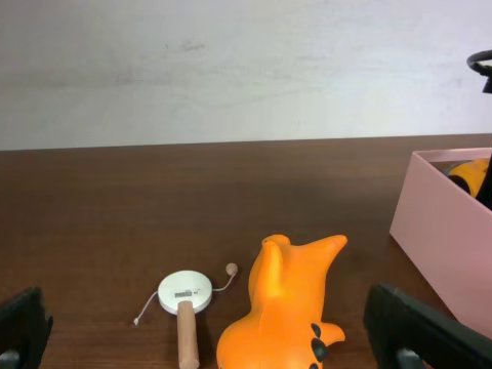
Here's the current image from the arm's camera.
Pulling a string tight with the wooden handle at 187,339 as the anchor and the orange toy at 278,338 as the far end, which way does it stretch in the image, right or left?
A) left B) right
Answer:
B
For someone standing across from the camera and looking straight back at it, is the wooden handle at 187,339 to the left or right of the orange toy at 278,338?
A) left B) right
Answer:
B
